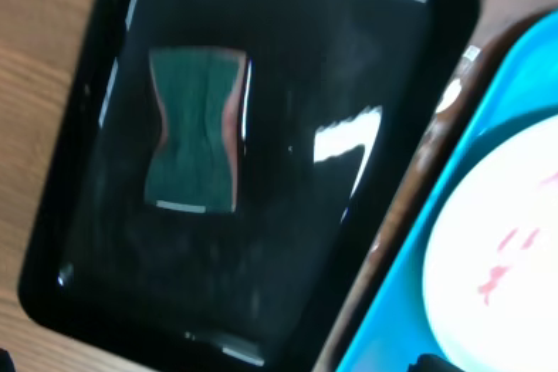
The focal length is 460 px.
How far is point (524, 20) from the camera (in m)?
0.26
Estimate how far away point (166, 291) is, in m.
0.31
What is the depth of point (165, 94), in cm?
25.9
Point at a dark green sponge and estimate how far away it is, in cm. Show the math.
Position in the image: (199, 74)
Opposite edges: (192, 210), (199, 49)
Span in the image = √((199 - 192)² + (210 - 49)²) = 161 px
Actual span ≈ 9.1 cm
Distance from the camera = focal length · actual span / span in the image = 460 · 9.1 / 161 = 26.0 cm
